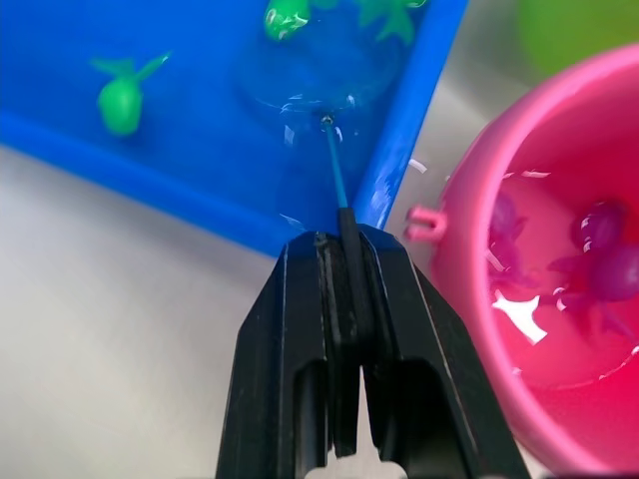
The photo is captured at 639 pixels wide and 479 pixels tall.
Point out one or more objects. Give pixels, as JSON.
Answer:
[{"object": "net", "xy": [333, 166]}]

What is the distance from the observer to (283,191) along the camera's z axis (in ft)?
0.57

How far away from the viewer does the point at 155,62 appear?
0.609 feet

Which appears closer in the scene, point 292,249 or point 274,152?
point 292,249

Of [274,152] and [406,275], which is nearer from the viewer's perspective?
[406,275]

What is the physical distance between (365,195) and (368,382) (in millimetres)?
71

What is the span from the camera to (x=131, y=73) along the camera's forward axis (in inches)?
7.29

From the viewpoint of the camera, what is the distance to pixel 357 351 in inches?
2.46

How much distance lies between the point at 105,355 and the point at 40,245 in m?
0.07

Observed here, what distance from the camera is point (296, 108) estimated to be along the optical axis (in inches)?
6.98

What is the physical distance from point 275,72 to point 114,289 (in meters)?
0.13

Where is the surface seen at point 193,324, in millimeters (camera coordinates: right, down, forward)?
(-59, 41, 182)

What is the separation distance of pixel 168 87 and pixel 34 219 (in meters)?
0.10

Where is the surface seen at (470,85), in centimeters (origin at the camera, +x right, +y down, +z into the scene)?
(7.0, -7.0, 18.1)

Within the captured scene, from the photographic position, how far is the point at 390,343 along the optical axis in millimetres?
59

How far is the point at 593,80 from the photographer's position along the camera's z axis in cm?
10.1

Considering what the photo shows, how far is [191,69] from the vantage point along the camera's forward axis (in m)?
0.18

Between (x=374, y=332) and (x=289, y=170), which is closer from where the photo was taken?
(x=374, y=332)
